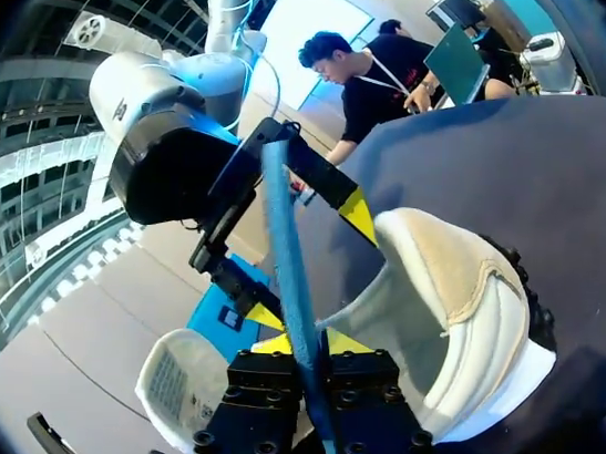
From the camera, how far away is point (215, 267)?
17.7 centimetres

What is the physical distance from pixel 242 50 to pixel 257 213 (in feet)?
6.846

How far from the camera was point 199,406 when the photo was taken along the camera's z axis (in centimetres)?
8.9

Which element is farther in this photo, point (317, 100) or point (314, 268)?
point (317, 100)

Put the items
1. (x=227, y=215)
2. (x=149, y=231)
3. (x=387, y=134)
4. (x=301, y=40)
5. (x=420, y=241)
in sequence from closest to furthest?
1. (x=420, y=241)
2. (x=227, y=215)
3. (x=387, y=134)
4. (x=301, y=40)
5. (x=149, y=231)

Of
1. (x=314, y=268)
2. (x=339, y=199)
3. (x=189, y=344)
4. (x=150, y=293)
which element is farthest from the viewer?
(x=150, y=293)

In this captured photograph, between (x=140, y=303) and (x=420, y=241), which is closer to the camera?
(x=420, y=241)

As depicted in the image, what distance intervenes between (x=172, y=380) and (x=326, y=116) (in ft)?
6.958

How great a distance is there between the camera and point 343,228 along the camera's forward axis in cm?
46.4

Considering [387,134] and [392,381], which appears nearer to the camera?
[392,381]

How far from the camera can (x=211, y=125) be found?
151mm

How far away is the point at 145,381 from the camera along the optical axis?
0.220 feet

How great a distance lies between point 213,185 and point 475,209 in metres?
0.237

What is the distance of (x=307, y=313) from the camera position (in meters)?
0.084

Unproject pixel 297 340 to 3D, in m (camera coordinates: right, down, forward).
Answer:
(-0.002, 0.043, 0.082)

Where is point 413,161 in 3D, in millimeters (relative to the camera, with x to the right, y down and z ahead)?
(198, -121, 377)

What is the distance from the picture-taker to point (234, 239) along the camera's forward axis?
2.648 m

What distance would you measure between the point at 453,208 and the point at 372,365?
21.6cm

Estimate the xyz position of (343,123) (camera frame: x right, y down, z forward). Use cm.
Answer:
(34.8, -90.9, 188.8)

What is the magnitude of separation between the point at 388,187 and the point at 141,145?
0.394m

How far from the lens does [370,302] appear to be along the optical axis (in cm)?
11.7

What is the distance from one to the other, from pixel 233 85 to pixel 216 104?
0.033 m

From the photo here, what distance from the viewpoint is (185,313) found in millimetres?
1957
